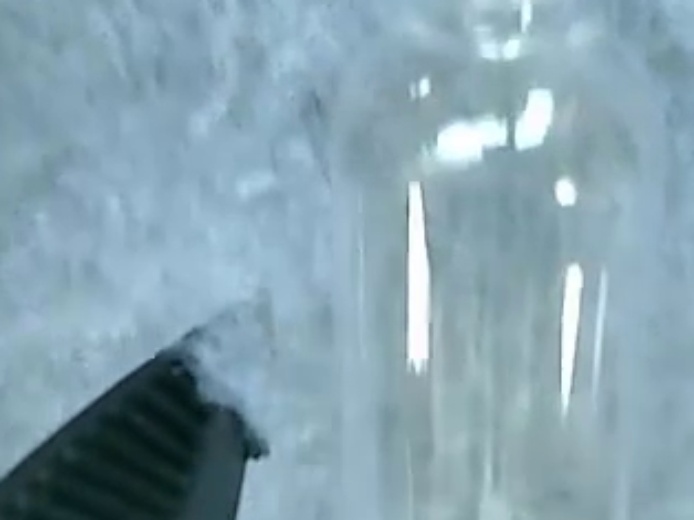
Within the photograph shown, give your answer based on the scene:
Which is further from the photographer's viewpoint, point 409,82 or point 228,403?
point 409,82

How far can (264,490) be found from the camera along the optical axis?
185 mm

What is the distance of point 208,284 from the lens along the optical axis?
0.528 ft

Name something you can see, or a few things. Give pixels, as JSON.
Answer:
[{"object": "uncapped bottle", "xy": [500, 315]}]

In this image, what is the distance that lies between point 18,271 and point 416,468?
0.249 ft

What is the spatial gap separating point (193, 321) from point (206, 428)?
0.055m

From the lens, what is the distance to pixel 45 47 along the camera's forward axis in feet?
0.460

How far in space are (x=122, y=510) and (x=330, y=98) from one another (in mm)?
68

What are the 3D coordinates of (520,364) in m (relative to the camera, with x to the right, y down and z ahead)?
(0.028, 0.017, 0.165)

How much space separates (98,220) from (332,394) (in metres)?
0.049

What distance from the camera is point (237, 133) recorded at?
147mm

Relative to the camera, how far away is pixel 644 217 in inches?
5.97

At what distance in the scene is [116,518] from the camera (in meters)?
0.096

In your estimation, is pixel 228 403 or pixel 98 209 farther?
pixel 98 209

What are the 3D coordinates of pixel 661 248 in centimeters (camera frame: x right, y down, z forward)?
(4.8, -0.2, 15.4)

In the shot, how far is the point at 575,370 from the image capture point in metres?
0.167

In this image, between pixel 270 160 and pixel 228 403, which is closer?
pixel 228 403

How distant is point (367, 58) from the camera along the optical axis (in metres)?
0.140
